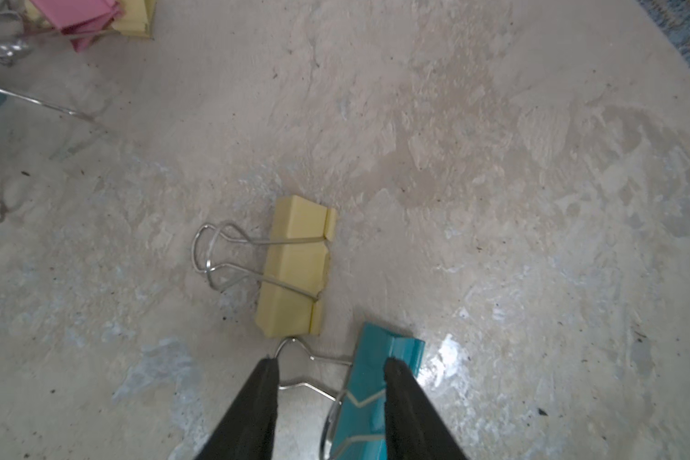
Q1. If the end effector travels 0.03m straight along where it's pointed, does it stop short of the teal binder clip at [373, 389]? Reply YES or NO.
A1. NO.

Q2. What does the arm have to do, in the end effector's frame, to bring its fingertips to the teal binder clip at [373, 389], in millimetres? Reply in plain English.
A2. In the end effector's own frame, reaching the teal binder clip at [373, 389] takes a move of 16mm right, 28mm down and 17mm forward.

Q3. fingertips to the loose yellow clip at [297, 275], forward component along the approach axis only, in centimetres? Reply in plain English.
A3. Measured along the approach axis, the fingertips are short of the loose yellow clip at [297, 275] by 3.9cm.

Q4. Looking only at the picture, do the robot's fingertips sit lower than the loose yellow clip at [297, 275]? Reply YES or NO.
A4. YES.

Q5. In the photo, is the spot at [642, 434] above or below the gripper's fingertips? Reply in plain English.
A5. In the photo, the spot at [642, 434] is below the gripper's fingertips.

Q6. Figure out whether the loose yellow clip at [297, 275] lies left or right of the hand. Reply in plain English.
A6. To center on the loose yellow clip at [297, 275], the arm must translate left.

